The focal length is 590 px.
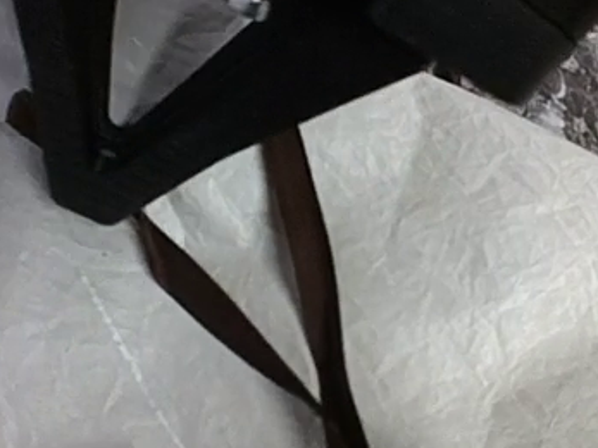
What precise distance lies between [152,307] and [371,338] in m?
0.04

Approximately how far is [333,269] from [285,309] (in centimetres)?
1.3

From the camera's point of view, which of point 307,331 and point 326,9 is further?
point 307,331

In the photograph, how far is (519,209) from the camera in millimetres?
122

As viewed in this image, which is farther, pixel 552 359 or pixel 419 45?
pixel 552 359

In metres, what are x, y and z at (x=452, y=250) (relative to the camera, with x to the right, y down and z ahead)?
(0.032, 0.006, 0.120)

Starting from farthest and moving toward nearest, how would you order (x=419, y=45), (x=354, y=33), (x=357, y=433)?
1. (x=357, y=433)
2. (x=354, y=33)
3. (x=419, y=45)

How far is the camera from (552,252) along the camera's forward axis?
0.12 m

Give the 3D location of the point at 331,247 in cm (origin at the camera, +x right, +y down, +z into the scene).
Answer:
(0.7, 0.5, 12.0)

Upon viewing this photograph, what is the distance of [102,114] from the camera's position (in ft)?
0.33

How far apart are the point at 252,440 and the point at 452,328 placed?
0.148 ft

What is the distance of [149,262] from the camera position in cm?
11.8

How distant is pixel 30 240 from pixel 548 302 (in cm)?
10.9

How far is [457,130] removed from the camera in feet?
0.42

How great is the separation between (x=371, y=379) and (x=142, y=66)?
86 millimetres

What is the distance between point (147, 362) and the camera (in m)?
0.11

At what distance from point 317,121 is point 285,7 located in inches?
2.43

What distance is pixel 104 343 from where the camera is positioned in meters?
0.11

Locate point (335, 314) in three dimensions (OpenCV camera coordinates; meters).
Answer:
(0.007, 0.018, 0.116)

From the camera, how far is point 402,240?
0.12 meters

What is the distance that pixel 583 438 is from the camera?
105 millimetres

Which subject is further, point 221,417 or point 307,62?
point 221,417

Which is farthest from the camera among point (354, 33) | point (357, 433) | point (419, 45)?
point (357, 433)
